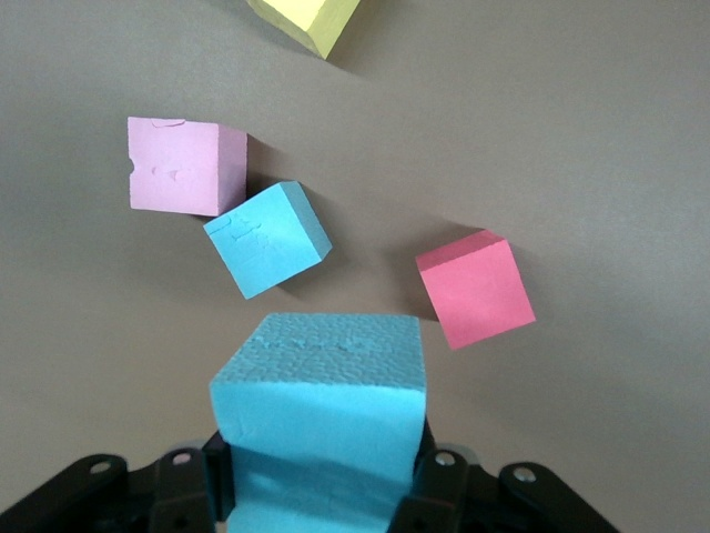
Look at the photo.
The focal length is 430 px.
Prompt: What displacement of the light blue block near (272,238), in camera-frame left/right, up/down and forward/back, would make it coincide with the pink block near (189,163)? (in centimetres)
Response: 5.3 cm to the left, 4.8 cm up, 0.7 cm back

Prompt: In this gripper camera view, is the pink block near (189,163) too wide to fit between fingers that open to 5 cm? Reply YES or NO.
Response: YES

